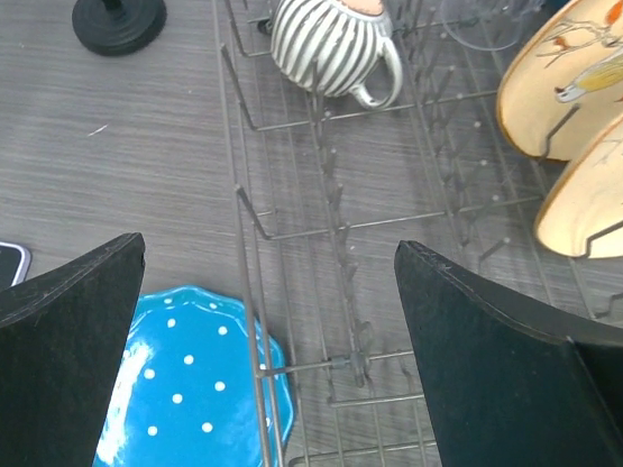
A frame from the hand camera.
### For this image, determine the depth of the blue plate at (x=182, y=405). Measure in m.
0.374 m

### If you want to line up with the blue plate at (x=182, y=405), is it a left or a right move?
left

